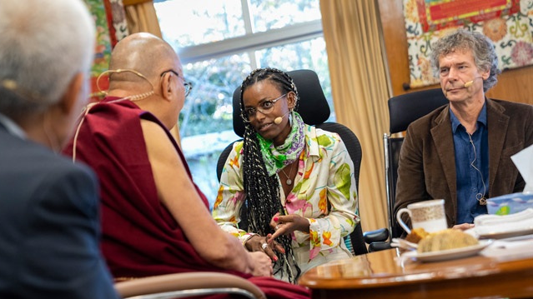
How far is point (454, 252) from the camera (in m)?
1.595
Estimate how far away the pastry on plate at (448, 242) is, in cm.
163.2
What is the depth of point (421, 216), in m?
1.812
